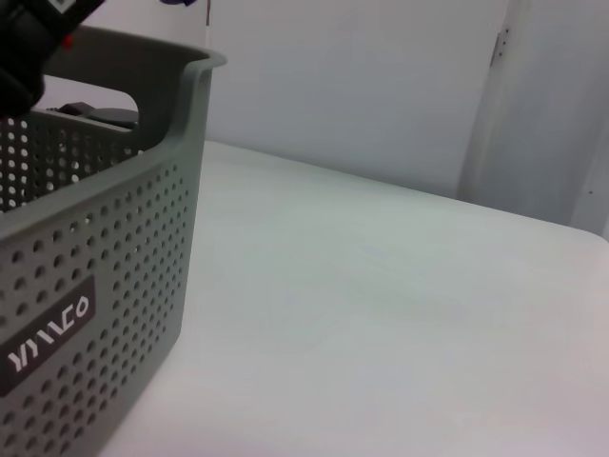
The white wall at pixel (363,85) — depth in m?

I'd estimate 0.832 m.

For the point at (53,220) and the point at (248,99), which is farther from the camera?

The point at (248,99).

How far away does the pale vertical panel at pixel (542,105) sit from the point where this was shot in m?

Its depth is about 0.859 m.

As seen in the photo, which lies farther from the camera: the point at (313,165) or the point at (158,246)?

The point at (313,165).

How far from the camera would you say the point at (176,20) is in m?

Roughly 0.802 m from the viewpoint.

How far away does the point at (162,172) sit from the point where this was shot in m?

Roughly 0.295 m from the viewpoint.

